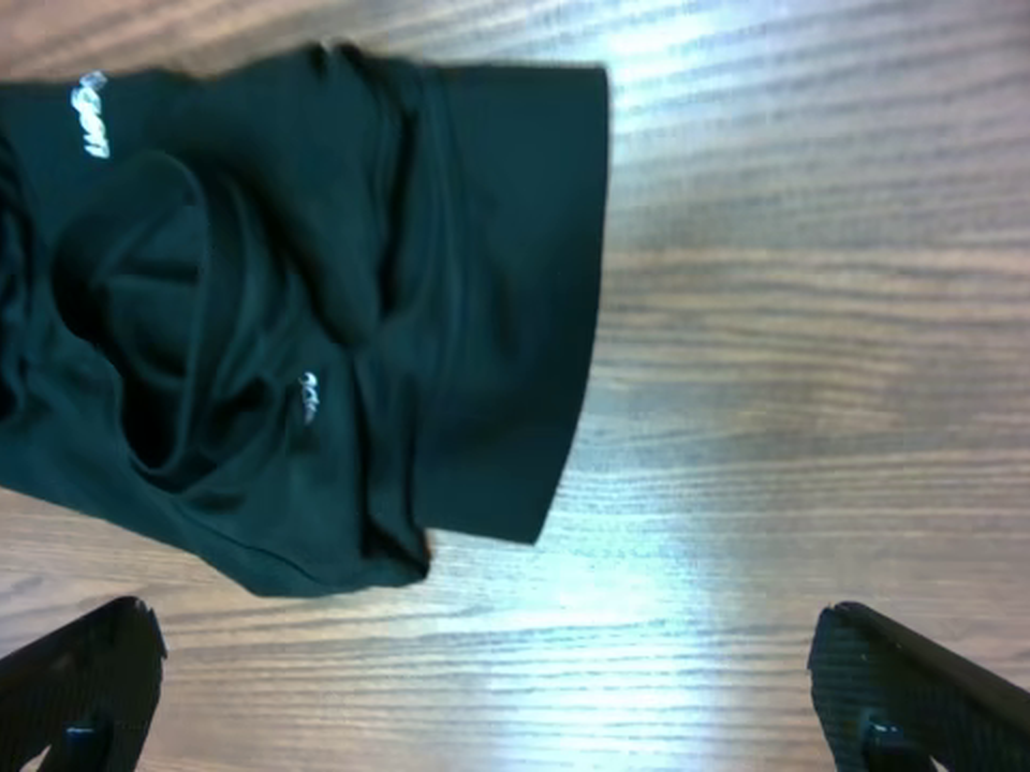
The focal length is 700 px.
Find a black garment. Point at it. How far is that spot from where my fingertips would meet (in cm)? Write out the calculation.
Where the fingertips would meet: pixel (483, 638), depth ≈ 9.5 cm
Black garment: pixel (226, 333), depth ≈ 24.1 cm
Ahead = object depth - fingertip depth = 24.1 - 9.5 = 14.6 cm
Right of the fingertips ≈ -9.0 cm
Down from the fingertips ≈ -5.2 cm
Distance = √(ahead² + right² + down²) = √(14.6² + (-9.0)² + (-5.2)²) = 17.9 cm
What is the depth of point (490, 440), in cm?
28.5
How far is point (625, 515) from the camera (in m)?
0.297
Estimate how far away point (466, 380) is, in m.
0.283
